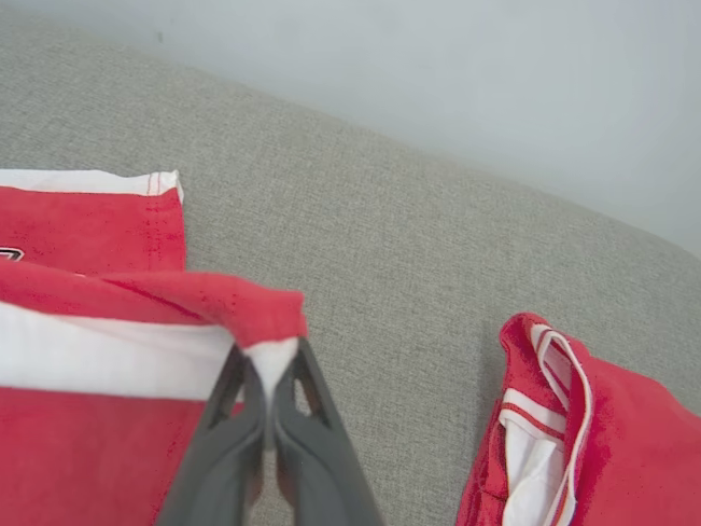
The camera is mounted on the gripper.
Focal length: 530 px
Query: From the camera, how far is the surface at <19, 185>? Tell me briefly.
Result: It's 24.8 centimetres away.
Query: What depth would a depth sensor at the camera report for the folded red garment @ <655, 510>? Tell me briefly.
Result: Estimated at 23.0 centimetres.
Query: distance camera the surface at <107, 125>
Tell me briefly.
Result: 30.0 centimetres or so.
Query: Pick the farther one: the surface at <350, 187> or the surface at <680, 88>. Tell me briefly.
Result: Probably the surface at <680, 88>.
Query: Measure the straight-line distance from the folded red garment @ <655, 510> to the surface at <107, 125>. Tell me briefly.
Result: Looks like 34.0 centimetres.
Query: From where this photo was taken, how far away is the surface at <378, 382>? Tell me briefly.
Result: It's about 25.4 centimetres away.
